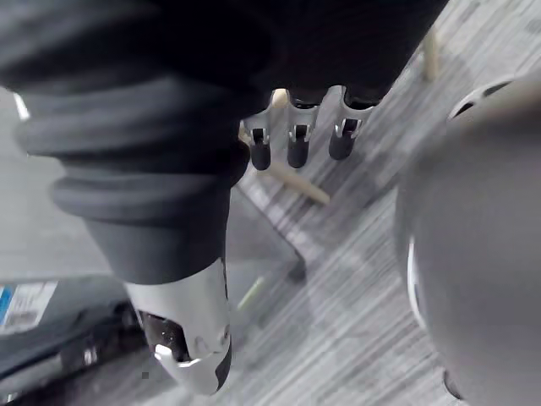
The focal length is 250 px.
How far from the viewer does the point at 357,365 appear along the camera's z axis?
56.9 cm

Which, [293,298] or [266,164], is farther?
[293,298]

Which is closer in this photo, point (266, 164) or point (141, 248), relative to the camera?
point (141, 248)

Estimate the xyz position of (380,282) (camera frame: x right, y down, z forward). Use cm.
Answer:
(25.3, 15.3, 56.3)

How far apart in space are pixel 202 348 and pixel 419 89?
682 mm

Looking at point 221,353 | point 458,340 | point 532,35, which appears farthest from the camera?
point 532,35

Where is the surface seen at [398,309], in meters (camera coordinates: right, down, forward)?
(0.279, 0.205, 0.538)

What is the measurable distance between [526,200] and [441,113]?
53.6 centimetres

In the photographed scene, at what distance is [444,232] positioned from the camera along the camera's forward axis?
0.460ft

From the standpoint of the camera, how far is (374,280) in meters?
0.571

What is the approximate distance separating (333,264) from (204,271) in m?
0.594

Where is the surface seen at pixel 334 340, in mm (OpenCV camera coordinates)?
(161, 302, 602)

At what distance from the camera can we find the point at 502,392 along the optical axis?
12.0cm

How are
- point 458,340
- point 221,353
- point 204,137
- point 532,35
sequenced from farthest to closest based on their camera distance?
point 532,35
point 458,340
point 221,353
point 204,137

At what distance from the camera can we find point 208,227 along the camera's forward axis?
63mm

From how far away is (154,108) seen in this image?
4.2 cm

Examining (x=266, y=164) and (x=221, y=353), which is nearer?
(x=221, y=353)

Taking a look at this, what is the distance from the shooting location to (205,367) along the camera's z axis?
8.2 cm

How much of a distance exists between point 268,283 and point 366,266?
26.9 cm

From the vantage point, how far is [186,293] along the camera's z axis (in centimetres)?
6.7

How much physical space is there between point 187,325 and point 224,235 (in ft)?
0.087

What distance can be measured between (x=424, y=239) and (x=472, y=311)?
44 millimetres

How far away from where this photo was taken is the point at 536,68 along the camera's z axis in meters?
0.460
